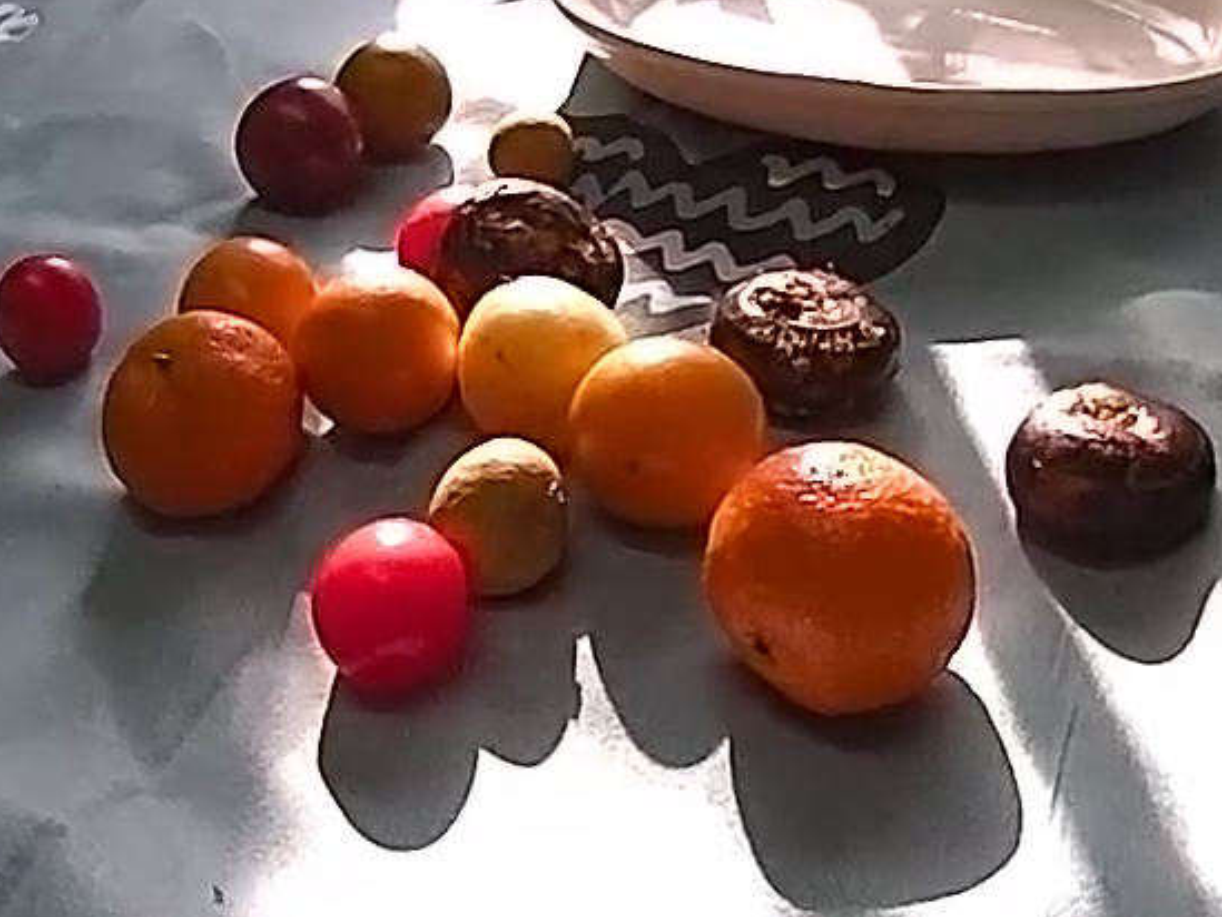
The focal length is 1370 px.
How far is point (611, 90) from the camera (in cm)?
43.6
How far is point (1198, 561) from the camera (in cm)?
26.4
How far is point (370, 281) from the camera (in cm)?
28.1
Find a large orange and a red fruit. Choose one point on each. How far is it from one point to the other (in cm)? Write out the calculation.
Large orange: pixel (833, 550), depth ≈ 21.3 cm
Red fruit: pixel (388, 590), depth ≈ 22.9 cm
Offset in the image plane ≈ 7.6 cm
Depth offset = 22.9 - 21.3 = 1.6 cm
Total distance = √(offset in the image plane² + depth offset²) = √(7.6² + 1.6²) = 7.8 cm
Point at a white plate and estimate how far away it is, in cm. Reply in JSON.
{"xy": [884, 18], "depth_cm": 48.9}
